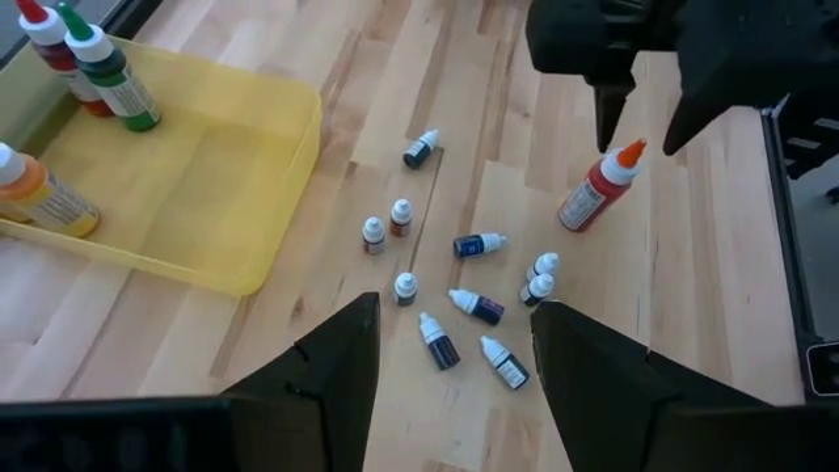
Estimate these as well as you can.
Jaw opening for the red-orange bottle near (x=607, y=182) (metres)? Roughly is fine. 0.03 metres
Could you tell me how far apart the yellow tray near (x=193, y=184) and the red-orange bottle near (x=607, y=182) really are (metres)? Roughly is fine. 0.37 metres
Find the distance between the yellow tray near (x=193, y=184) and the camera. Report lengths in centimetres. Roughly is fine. 39 centimetres
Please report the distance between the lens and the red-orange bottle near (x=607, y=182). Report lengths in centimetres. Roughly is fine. 35 centimetres
